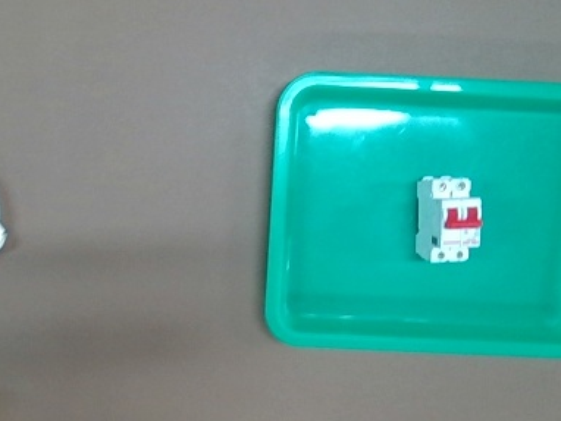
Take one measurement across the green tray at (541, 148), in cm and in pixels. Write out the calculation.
Physical size ~ 26.1 cm
Edges: (443, 351), (455, 80)
Size in pixels = sqrt((455 - 443)**2 + (351 - 80)**2) = 271 px
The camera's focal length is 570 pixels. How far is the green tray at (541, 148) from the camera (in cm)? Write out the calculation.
Distance from the camera = focal length * physical size / size in pixels = 570 * 26.1 / 271 = 54.9 cm
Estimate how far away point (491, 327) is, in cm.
57.8
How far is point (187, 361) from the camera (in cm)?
59.7
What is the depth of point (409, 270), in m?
0.576
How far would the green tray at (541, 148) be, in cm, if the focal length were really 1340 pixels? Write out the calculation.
Distance from the camera = focal length * physical size / size in pixels = 1340 * 26.1 / 271 = 129.1 cm
